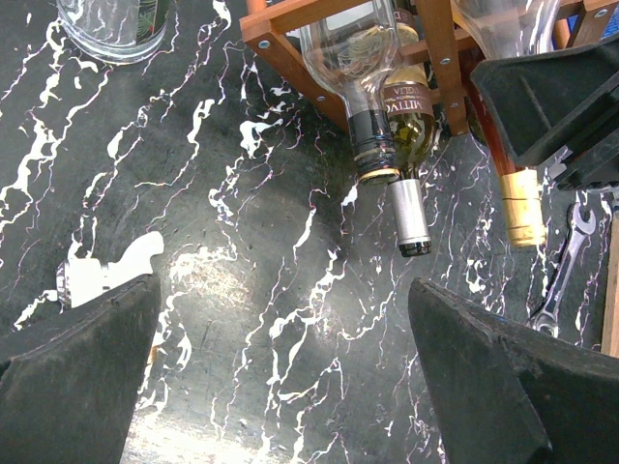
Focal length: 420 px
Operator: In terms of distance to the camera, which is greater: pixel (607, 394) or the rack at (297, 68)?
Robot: The rack at (297, 68)
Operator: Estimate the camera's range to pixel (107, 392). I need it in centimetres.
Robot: 10.5 cm
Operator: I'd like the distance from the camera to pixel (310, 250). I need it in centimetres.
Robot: 43.0 cm
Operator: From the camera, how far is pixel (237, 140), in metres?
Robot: 0.419 m
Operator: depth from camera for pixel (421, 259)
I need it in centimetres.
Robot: 48.5 cm
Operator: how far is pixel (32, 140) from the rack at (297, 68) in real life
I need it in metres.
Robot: 0.233 m
